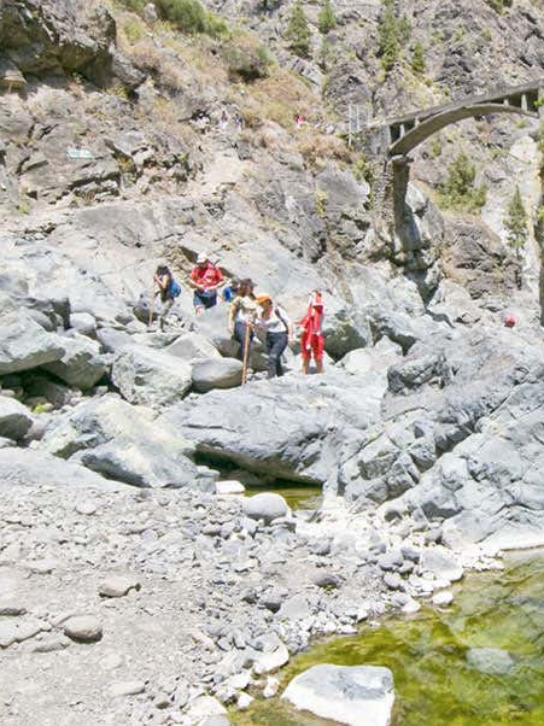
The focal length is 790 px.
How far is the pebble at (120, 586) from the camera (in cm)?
610.4
